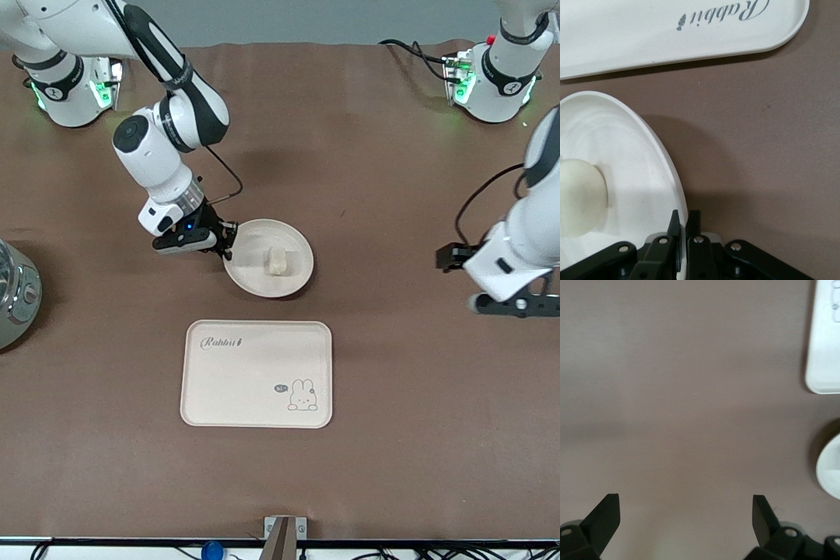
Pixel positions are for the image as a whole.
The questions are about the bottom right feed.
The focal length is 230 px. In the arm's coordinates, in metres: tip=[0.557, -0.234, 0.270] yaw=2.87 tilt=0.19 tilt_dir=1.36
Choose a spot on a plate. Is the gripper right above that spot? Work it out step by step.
Plate: pixel (839, 466)
Going straight down, the gripper lands at: (692, 415)
Offset right in the image ≈ 0.299 m
Offset up in the image ≈ -0.116 m
Image right, in the arm's axes = (cos(yaw), sin(yaw)) = (cos(2.87), sin(2.87)) = (-0.963, 0.268)
Image up, in the arm's axes = (-sin(yaw), cos(yaw)) = (-0.268, -0.963)
Move = offset right × image right + offset up × image up = 0.299 × (-0.963, 0.268) + (-0.116) × (-0.268, -0.963) = (-0.257, 0.192) m
Target = tip + move = (0.557, -0.234) + (-0.257, 0.192) = (0.300, -0.042) m
Length of the move = √((-0.257)² + 0.192²) = 0.321 m
Lined up (within 0.02 m)? 0.321 ≥ 0.02, so no
